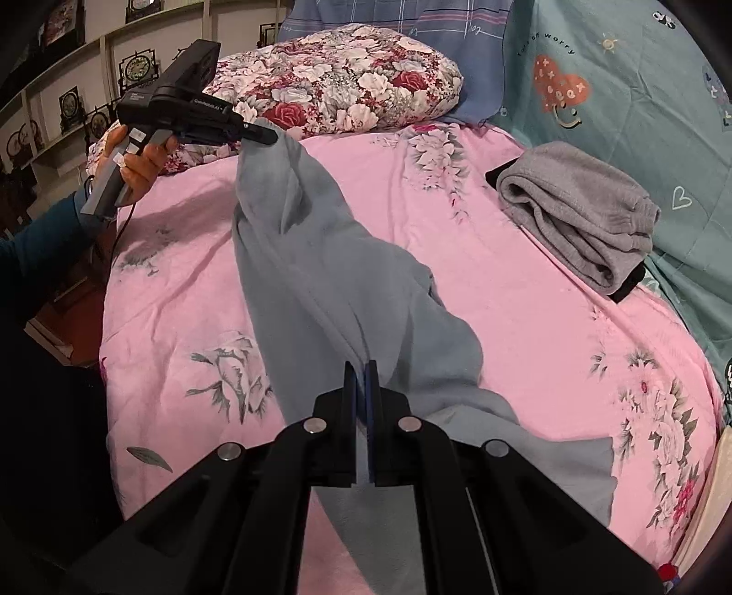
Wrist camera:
the folded grey garment depth (from camera): 10.7 in.
red floral pillow (x, y): (x=339, y=83)
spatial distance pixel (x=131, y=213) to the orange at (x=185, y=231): No orange visible.
